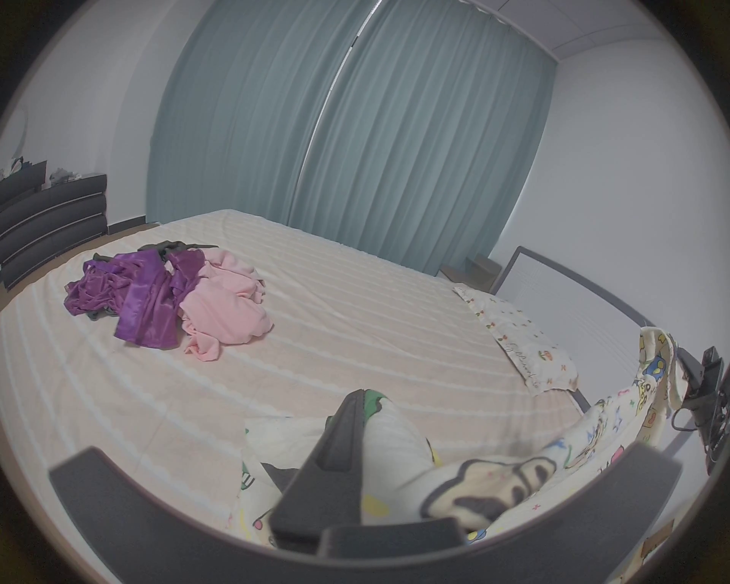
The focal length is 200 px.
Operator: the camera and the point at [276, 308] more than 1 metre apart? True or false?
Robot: False
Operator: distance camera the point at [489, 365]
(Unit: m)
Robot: 0.555 metres or so.
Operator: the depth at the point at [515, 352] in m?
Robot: Approximately 0.607 metres.
